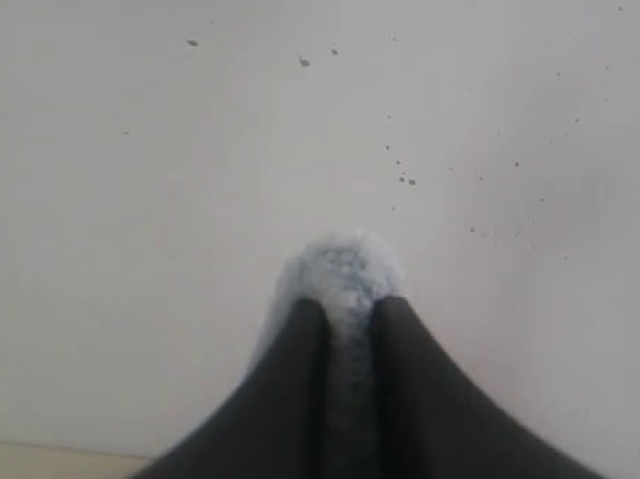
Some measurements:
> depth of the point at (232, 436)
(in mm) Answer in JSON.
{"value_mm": 76}
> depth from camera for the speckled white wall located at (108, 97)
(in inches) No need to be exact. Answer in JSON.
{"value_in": 24}
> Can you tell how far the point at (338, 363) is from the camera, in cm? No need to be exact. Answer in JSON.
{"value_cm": 13}
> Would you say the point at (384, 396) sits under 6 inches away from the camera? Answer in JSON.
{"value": true}
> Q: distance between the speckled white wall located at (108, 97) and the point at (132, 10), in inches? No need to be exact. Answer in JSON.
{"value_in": 3}
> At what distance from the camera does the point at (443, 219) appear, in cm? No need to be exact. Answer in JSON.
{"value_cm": 65}
